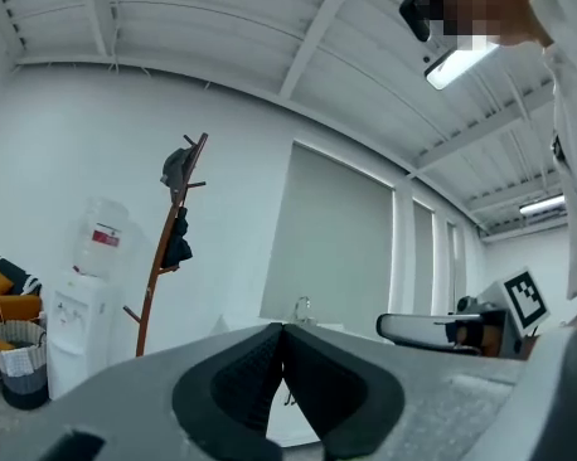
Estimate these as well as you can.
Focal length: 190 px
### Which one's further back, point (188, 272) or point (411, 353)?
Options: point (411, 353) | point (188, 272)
point (188, 272)

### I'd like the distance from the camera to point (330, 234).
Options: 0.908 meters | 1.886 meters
1.886 meters

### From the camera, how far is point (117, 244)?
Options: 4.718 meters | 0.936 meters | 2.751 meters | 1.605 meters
0.936 meters

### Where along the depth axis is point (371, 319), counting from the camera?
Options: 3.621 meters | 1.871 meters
1.871 meters

